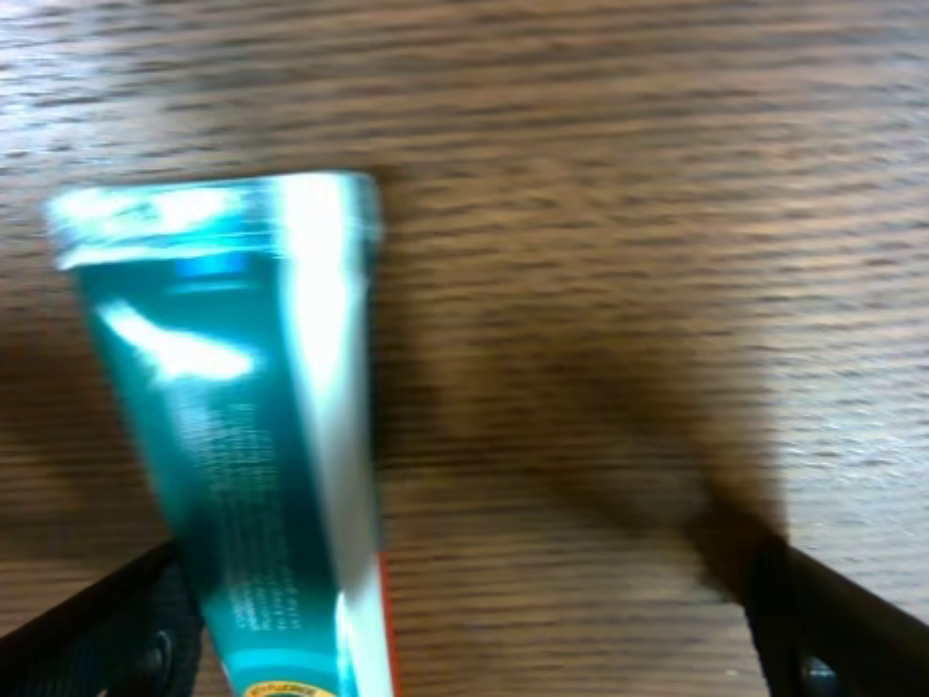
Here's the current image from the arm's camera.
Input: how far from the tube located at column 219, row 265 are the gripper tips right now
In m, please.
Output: 0.057
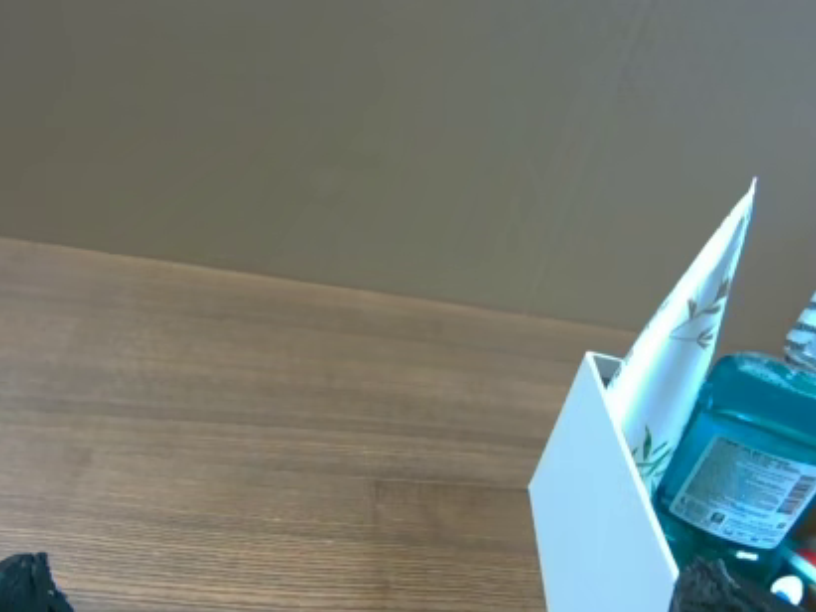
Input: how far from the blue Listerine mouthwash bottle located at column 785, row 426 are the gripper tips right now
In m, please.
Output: 0.294
